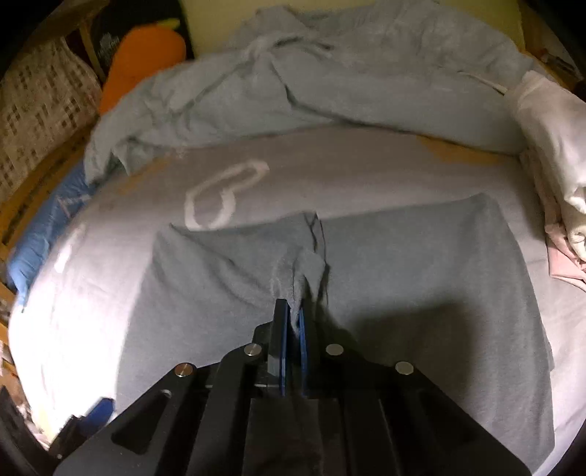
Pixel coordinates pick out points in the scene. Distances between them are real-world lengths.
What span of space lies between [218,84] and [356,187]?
15.33 inches

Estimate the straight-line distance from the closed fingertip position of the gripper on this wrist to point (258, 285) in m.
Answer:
0.031

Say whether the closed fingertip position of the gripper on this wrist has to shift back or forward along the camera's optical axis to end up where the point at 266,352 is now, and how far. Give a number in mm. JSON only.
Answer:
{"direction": "back", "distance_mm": 49}

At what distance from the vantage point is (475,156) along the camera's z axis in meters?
0.207

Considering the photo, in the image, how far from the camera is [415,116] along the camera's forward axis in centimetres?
23.5

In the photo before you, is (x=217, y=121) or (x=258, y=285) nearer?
(x=258, y=285)

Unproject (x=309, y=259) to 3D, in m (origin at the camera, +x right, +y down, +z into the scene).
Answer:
(0.011, 0.008, 0.149)

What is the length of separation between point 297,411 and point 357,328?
5.8 centimetres

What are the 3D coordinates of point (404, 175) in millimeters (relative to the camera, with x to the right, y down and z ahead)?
(119, -76, 212)

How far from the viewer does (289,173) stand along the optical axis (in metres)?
0.263

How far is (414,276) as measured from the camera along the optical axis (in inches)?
5.09

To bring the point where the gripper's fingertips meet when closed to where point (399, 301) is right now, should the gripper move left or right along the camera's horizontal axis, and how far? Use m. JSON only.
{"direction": "right", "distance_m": 0.064}

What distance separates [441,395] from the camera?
0.047 m

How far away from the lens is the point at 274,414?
0.092 meters

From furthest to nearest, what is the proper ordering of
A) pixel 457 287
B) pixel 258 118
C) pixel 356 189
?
pixel 258 118 > pixel 356 189 > pixel 457 287

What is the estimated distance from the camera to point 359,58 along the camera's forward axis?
25.6 centimetres

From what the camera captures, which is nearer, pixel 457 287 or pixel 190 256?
pixel 457 287

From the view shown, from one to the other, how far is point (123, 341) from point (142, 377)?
0.057 meters

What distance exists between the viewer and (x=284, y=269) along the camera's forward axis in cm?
14.7

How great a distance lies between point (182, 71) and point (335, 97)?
43.2 centimetres

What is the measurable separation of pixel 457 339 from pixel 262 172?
0.897 ft

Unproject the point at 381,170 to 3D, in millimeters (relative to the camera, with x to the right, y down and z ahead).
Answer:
(99, -85, 225)

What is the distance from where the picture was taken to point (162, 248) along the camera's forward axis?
0.198m

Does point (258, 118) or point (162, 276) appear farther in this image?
point (258, 118)

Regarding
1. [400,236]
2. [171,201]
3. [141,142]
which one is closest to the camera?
[400,236]

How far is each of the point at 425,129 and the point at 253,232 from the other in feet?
0.884

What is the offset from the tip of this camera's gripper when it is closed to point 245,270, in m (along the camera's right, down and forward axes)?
(-0.034, -0.020, 0.025)
